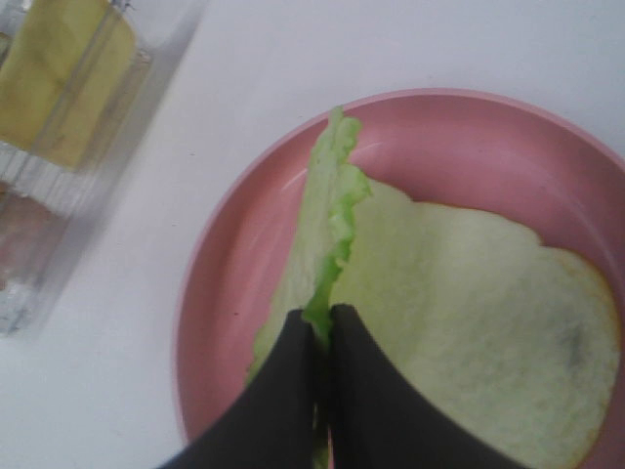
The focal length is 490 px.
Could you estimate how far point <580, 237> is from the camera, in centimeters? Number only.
21.2
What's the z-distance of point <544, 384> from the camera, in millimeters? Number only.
187
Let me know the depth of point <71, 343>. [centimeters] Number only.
25.0
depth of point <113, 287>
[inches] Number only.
10.0
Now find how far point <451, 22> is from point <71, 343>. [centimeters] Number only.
25.5
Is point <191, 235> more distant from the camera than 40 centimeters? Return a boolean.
False
